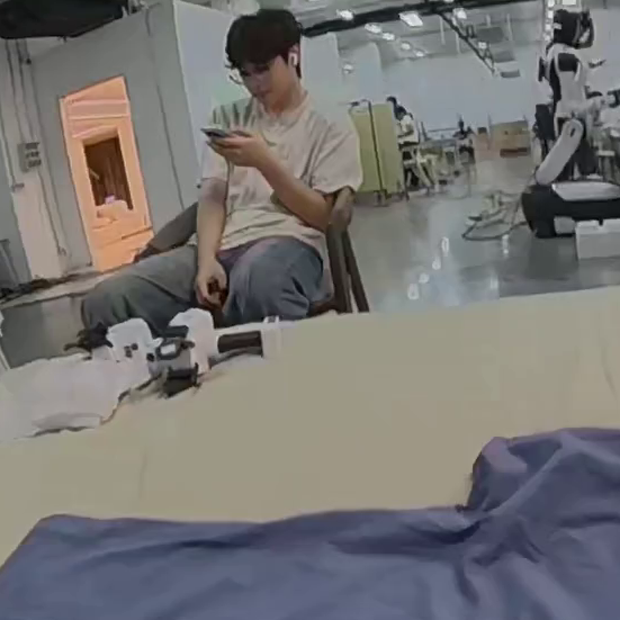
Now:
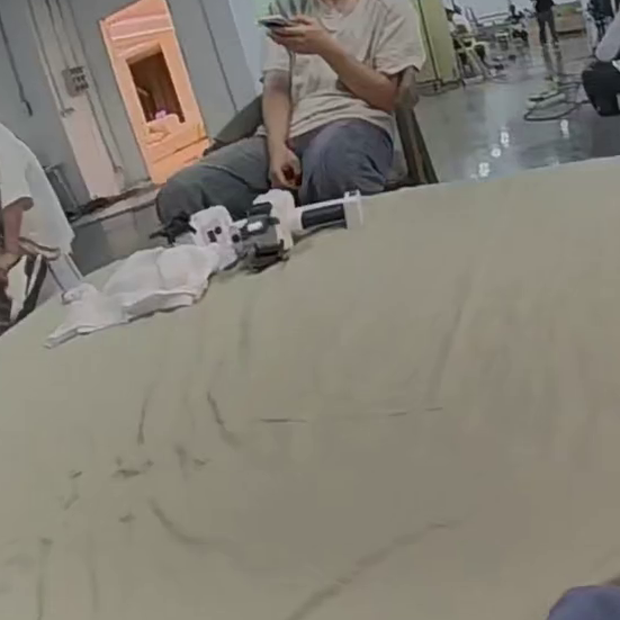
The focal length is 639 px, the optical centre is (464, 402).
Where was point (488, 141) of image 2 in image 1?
[427, 257]
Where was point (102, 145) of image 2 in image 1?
[49, 226]
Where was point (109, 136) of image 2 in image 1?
[56, 217]
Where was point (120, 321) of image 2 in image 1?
[28, 434]
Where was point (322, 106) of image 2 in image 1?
[255, 220]
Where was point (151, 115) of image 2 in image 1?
[100, 199]
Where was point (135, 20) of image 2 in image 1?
[94, 102]
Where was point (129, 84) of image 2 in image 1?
[82, 166]
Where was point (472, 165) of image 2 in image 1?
[408, 282]
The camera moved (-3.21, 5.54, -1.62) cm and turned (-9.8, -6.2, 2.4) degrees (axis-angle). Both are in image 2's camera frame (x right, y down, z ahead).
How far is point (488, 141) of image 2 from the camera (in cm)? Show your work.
Match in image 1: (427, 257)
Lens distortion: too large to triangulate
Depth by eye ~ 414.2 cm
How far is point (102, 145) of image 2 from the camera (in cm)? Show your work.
Match in image 1: (49, 226)
Lens distortion: too large to triangulate
Depth by eye ~ 680.5 cm
